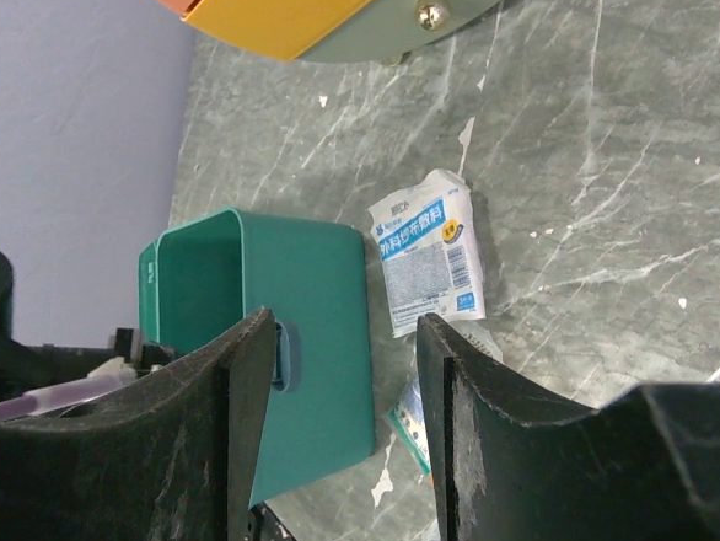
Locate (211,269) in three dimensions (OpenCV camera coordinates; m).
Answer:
(-0.147, -0.001, 0.481)

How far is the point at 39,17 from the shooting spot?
0.58m

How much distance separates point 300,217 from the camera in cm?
49.5

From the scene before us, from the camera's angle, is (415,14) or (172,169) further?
(172,169)

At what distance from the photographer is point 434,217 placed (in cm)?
34.7

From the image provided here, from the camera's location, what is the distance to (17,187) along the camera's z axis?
2.013 feet

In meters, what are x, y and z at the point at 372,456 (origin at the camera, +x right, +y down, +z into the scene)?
(0.011, 0.159, 0.416)

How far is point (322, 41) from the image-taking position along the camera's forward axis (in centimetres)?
33.0

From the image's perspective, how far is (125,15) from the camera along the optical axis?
0.64 meters

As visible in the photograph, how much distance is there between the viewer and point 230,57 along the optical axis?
0.60 metres

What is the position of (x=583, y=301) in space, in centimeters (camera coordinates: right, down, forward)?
(13.5, 1.9, 29.0)

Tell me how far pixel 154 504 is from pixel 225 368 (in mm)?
34

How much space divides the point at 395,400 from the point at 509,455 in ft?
1.17

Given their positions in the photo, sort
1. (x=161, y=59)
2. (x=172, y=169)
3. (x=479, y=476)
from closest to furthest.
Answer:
1. (x=479, y=476)
2. (x=161, y=59)
3. (x=172, y=169)

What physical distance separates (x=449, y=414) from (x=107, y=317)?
76.5cm

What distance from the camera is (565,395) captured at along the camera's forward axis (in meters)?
0.30

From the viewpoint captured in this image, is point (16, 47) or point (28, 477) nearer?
point (28, 477)

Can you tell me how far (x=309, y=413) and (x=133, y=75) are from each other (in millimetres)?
554

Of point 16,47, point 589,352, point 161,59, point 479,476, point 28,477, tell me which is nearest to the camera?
point 28,477

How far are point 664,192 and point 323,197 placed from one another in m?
0.29

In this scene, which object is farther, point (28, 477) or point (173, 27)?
point (173, 27)

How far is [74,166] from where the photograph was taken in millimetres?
649

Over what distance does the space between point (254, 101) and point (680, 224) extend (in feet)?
1.51
